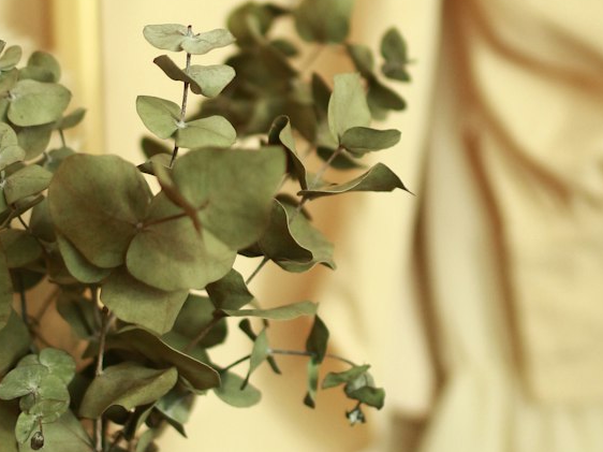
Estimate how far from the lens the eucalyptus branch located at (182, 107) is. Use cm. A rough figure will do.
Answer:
78
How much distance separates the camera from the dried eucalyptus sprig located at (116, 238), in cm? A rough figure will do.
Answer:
77
